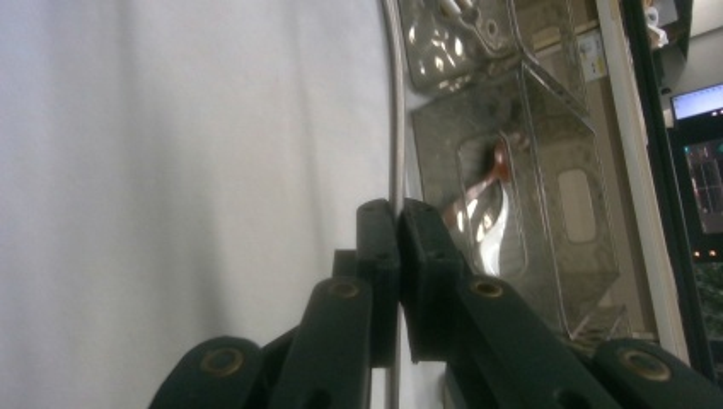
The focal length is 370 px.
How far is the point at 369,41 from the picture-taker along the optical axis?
9.11 inches

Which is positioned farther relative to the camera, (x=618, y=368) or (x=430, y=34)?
(x=430, y=34)

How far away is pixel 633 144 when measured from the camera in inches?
40.50

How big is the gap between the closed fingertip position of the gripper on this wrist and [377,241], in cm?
2.8

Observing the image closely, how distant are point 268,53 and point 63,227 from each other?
10.8 centimetres

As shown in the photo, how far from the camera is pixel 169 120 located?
130mm

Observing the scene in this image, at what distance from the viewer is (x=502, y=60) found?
0.217m

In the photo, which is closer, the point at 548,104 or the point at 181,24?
the point at 181,24

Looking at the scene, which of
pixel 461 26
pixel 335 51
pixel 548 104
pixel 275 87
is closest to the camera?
pixel 275 87

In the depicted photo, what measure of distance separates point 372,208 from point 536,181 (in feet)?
0.429

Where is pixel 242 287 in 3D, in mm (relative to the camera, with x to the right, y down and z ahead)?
(-45, 32, 142)

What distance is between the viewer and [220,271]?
0.445 feet

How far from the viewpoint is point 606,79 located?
1.081 m

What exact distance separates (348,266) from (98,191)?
0.268 feet

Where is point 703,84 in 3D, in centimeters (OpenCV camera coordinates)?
(219.1, -77.2, 236.0)

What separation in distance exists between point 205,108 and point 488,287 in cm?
12.1

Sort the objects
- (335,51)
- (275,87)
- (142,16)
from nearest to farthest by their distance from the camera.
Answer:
1. (142,16)
2. (275,87)
3. (335,51)

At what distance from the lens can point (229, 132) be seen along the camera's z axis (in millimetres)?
147

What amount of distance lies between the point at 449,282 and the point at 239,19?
0.475ft

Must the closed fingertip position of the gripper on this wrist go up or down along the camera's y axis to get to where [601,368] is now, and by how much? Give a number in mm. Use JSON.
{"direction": "down", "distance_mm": 18}

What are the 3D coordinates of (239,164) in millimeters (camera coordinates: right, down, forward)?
(-49, -16, 149)

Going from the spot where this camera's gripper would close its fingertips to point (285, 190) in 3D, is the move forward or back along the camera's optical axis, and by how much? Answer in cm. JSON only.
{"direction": "forward", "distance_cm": 5.2}

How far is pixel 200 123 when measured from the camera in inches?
5.44

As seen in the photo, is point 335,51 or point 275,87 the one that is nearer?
point 275,87

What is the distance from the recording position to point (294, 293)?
15.9 centimetres

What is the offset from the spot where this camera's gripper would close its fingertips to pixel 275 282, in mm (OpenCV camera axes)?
(-44, 25, 41)

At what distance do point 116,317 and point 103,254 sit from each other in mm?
19
